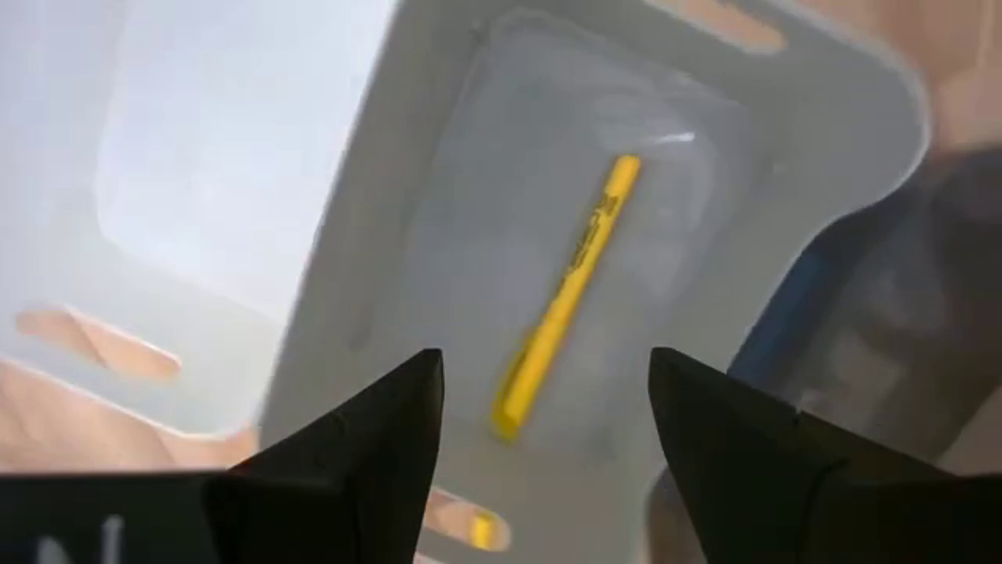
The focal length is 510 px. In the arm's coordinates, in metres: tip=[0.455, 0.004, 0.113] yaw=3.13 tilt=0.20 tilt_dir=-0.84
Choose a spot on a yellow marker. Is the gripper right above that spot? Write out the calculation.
Yellow marker: pixel (564, 298)
Spot straight below the gripper: (564, 279)
Gap right in the image: about 0.000 m
Gap up in the image: about -0.008 m
Image right, in the arm's axes = (cos(yaw), sin(yaw)) = (cos(3.13), sin(3.13)) = (-1.000, 0.012)
Image up, in the arm's axes = (-sin(yaw), cos(yaw)) = (-0.012, -1.000)
Move = gap right * image right + gap up * image up = 0.000 * (-1.000, 0.012) + (-0.008) * (-0.012, -1.000) = (0.000, 0.008) m
Goal = tip + move = (0.455, 0.004) + (0.000, 0.008) = (0.455, 0.012) m
Length of the move = sqrt(0.000^2 + 0.008^2) = 0.008 m
Lined up (within 0.02 m)? 0.008 < 0.02, so yes
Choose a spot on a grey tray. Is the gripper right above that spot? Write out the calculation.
Grey tray: pixel (390, 235)
Spot straight below the gripper: (564, 279)
Gap right in the image: about -0.070 m
Gap up in the image: about 0.019 m
Image right, in the arm's axes = (cos(yaw), sin(yaw)) = (cos(3.13), sin(3.13)) = (-1.000, 0.012)
Image up, in the arm's axes = (-sin(yaw), cos(yaw)) = (-0.012, -1.000)
Move = gap right * image right + gap up * image up = -0.070 * (-1.000, 0.012) + 0.019 * (-0.012, -1.000) = (0.070, -0.020) m
Goal = tip + move = (0.455, 0.004) + (0.070, -0.020) = (0.525, -0.016) m
Length of the move = sqrt(0.070^2 + (-0.020)^2) = 0.073 m
Lined up (within 0.02 m)? 0.073 >= 0.02, so no
